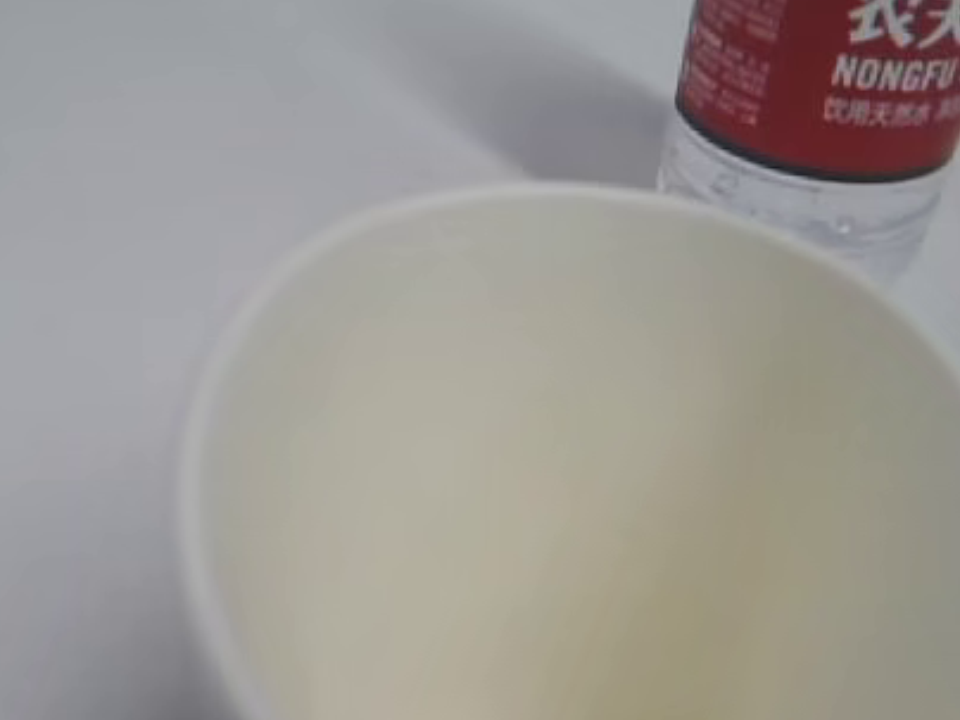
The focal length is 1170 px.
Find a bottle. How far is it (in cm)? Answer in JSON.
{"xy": [825, 89], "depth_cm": 18.7}
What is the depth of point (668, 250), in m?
0.10
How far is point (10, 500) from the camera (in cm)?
18.9
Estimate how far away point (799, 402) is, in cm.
10.5
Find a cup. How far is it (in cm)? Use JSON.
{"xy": [604, 533], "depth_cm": 12.7}
